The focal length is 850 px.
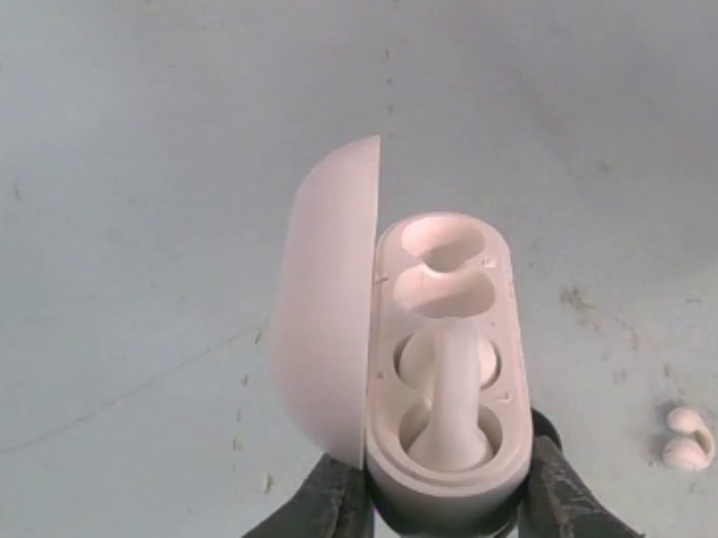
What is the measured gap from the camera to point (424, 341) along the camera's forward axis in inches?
5.17

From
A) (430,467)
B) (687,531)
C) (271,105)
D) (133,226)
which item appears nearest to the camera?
(430,467)

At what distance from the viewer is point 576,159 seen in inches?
15.83

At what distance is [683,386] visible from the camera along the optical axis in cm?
35.3

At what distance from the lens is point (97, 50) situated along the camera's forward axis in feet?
1.416

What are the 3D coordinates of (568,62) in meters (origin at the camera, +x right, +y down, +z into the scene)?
(0.106, -0.103, 0.426)

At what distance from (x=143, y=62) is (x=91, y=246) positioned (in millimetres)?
98

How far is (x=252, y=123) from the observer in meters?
0.413

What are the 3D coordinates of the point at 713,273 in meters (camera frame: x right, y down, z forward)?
(0.163, 0.002, 0.375)

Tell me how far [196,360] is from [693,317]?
217mm

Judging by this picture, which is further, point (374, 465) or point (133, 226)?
point (133, 226)

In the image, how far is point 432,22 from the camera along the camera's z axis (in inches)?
17.24

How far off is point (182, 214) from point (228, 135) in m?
0.045

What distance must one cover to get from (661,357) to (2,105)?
0.319 meters

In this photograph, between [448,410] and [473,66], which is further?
[473,66]

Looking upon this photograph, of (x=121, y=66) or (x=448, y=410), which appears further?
(x=121, y=66)

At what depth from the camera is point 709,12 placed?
44.0 cm

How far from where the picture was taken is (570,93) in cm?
41.8

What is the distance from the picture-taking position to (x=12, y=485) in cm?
34.4

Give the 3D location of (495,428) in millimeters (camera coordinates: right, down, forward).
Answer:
(20, 23, 122)

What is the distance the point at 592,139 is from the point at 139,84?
216 mm

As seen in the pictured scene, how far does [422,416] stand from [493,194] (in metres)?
0.281

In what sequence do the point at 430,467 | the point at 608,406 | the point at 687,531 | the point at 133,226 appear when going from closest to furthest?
the point at 430,467, the point at 687,531, the point at 608,406, the point at 133,226
